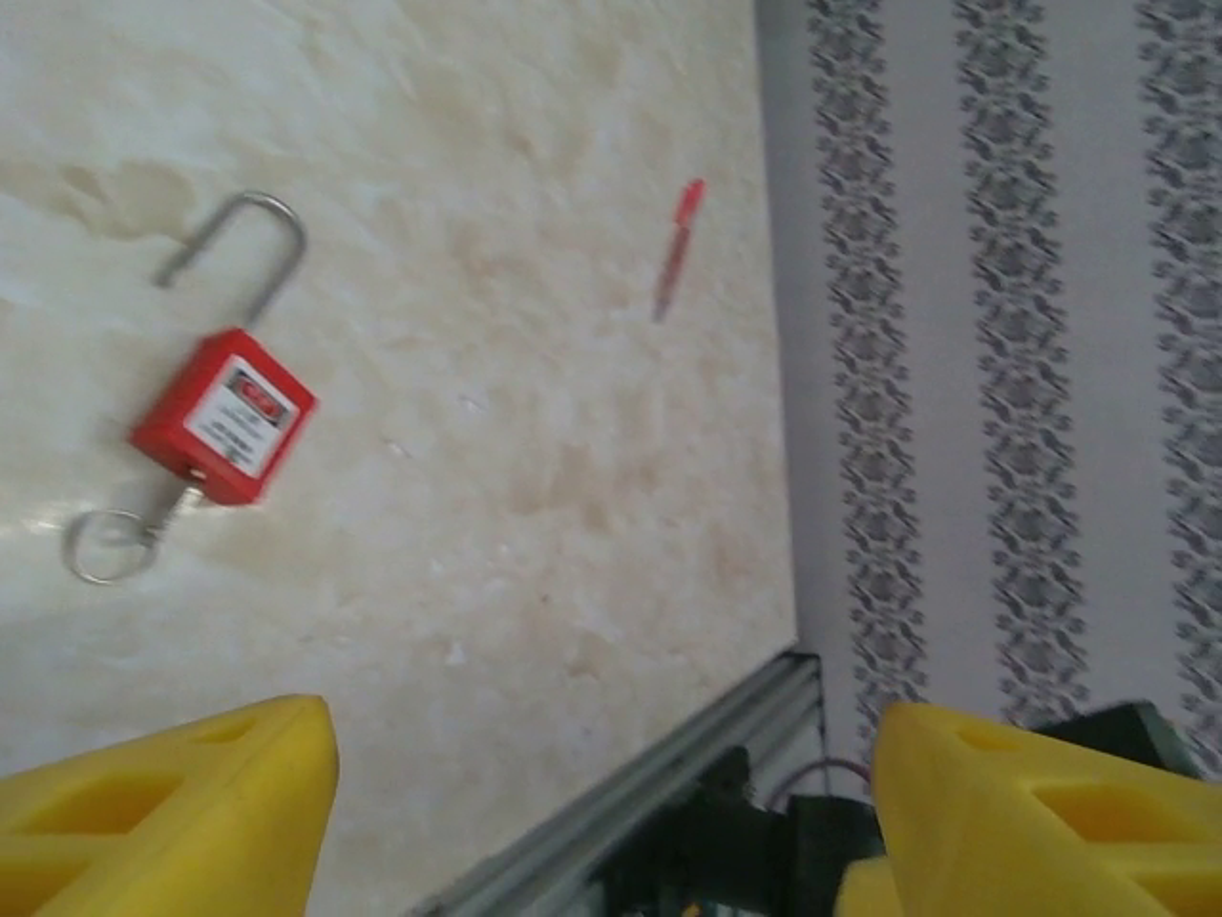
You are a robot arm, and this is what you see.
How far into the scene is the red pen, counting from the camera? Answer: Depth: 576 mm.
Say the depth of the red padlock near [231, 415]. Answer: Roughly 237 mm from the viewpoint.
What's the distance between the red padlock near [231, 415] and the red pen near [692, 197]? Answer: Best guess: 431 mm.
